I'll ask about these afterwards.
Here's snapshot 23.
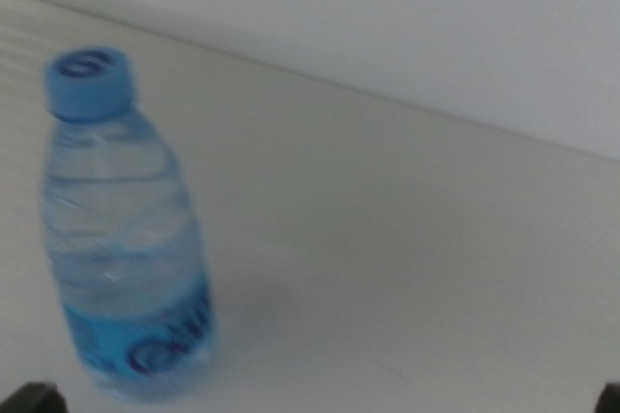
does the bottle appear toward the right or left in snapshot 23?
Left.
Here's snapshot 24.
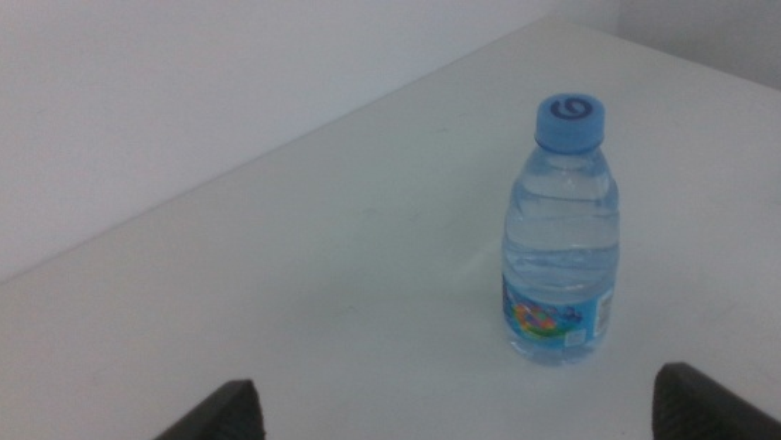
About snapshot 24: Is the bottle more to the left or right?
Right.
